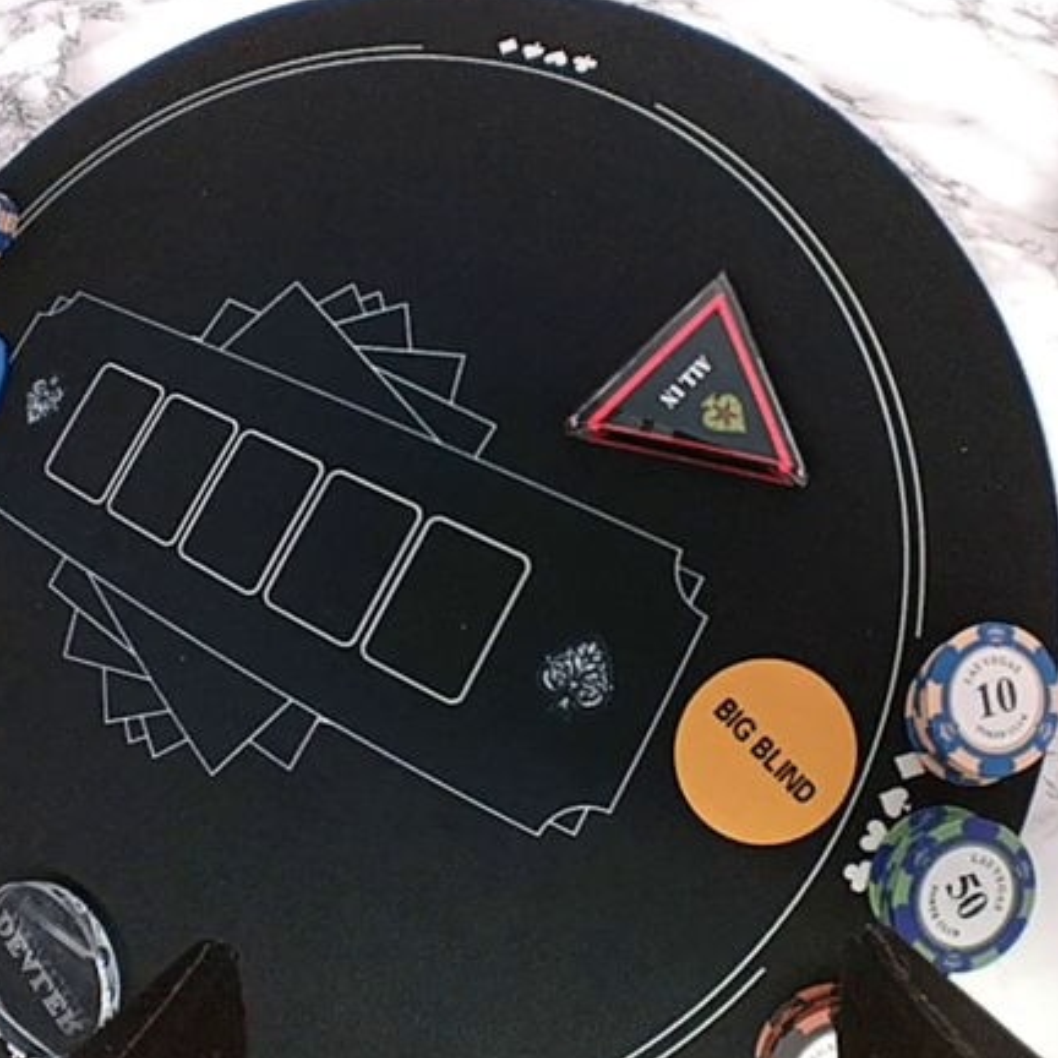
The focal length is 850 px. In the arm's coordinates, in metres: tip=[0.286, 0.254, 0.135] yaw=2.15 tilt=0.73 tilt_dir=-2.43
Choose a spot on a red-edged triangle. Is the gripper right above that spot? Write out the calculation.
Red-edged triangle: pixel (694, 397)
Spot straight below the gripper: (595, 883)
Offset right in the picture: about 0.032 m
Offset up in the picture: about 0.132 m
Picture right, in the arm's axes = (cos(yaw), sin(yaw)) = (cos(2.15), sin(2.15)) = (-0.547, 0.837)
Picture up, in the arm's axes = (-sin(yaw), cos(yaw)) = (-0.837, -0.547)
Move = offset right * picture right + offset up * picture up = 0.032 * (-0.547, 0.837) + 0.132 * (-0.837, -0.547) = (-0.128, -0.045) m
New position = tip + move = (0.286, 0.254) + (-0.128, -0.045) = (0.158, 0.209) m
Length of the move = sqrt((-0.128)^2 + (-0.045)^2) = 0.136 m
Lined up (within 0.02 m)? 0.136 >= 0.02, so no
